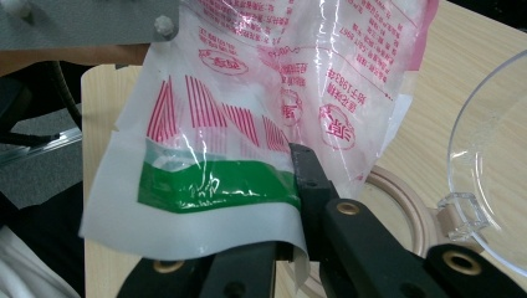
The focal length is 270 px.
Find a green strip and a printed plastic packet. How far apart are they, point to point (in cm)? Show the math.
Green strip: at (216, 184), depth ≈ 7.4 cm
Printed plastic packet: at (201, 129), depth ≈ 8.0 cm
Gap in the image plane ≈ 1.6 cm
Depth gap = 8.0 - 7.4 = 0.6 cm
Total distance = sqrt(gap in the image plane^2 + depth gap^2) = sqrt(1.6^2 + 0.6^2) = 1.7 cm
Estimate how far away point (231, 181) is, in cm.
7.5
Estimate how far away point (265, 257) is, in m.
0.062
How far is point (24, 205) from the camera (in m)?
1.113
